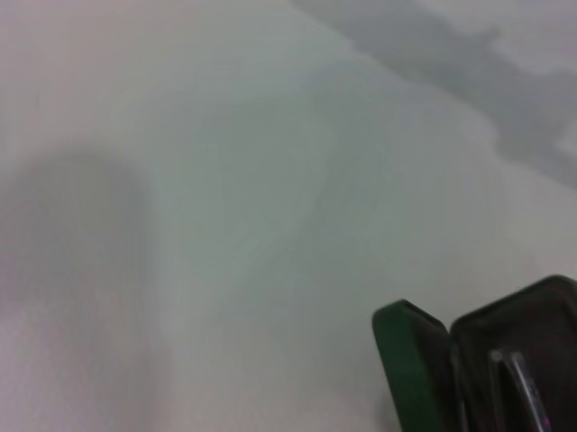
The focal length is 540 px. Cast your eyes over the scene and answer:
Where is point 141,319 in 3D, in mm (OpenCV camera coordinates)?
(-76, 51, 273)

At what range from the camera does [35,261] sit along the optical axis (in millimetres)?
282

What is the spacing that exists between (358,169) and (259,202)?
0.219 ft

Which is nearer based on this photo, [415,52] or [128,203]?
[128,203]

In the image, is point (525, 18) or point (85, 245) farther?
point (525, 18)

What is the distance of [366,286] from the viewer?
296 mm

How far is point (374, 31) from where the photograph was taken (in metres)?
0.404

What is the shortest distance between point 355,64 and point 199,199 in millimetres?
154

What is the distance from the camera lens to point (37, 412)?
24.6 cm

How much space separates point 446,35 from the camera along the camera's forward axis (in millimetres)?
411

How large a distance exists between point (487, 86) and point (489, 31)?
0.197ft

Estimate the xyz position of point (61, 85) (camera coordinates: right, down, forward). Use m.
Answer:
(-0.144, -0.081, 0.340)

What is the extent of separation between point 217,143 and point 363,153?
3.59 inches

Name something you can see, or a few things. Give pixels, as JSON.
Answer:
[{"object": "green glasses case", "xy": [409, 364]}, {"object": "clear glasses", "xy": [516, 383]}]

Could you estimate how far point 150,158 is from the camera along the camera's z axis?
0.322 metres

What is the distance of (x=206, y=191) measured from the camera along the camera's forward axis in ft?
1.036

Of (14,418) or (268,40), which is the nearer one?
(14,418)

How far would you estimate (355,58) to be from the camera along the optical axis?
0.386m
